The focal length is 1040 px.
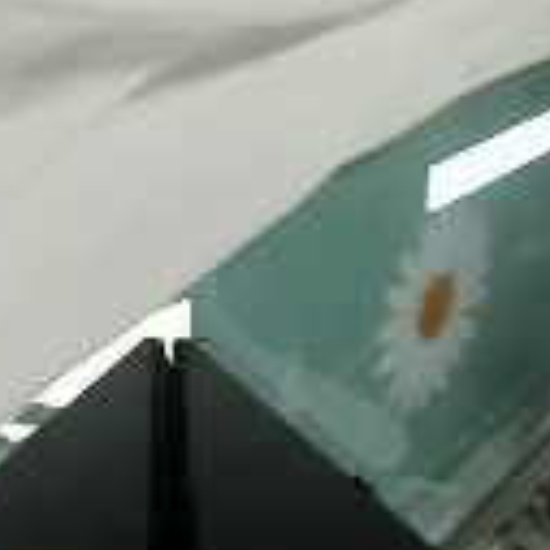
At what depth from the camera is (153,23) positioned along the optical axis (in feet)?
1.072

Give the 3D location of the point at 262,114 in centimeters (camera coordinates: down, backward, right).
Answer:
(-5.9, -38.4, -0.5)

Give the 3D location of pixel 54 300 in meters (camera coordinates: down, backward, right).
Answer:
(0.008, -0.326, -0.070)

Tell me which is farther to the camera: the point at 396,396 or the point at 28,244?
the point at 396,396

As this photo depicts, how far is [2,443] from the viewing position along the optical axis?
32.5cm

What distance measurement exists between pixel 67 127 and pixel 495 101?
287 millimetres

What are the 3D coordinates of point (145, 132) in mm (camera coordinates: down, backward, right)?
(-47, -338, -43)

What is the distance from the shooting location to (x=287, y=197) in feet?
1.348

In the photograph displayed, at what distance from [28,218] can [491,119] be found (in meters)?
0.299

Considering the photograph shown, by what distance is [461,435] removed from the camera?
605mm

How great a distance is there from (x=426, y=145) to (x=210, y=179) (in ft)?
0.500

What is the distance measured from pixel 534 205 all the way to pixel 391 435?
0.536 feet

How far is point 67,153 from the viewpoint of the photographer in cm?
31.4

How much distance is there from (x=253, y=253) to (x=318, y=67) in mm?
77

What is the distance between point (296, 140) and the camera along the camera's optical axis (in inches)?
15.97

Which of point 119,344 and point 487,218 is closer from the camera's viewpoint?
point 119,344

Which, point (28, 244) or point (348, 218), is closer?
point (28, 244)

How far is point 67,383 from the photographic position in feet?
1.115

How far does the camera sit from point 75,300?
0.334m

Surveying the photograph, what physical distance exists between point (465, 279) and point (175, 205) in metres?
0.240

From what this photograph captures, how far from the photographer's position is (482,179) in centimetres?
54.5
